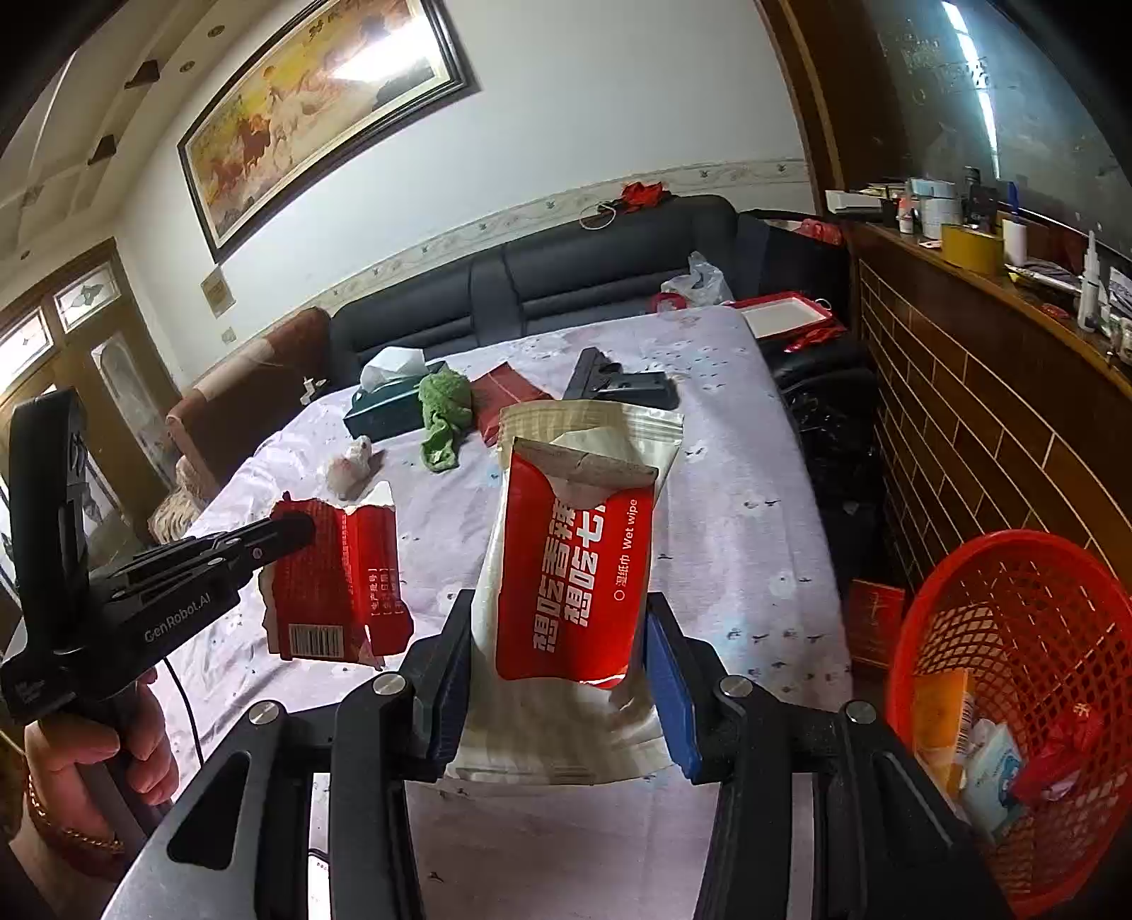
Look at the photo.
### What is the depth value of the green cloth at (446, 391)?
0.463 m.

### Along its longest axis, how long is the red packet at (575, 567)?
0.054 m.

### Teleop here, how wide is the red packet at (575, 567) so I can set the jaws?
0.034 m.

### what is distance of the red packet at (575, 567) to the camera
0.101 m.

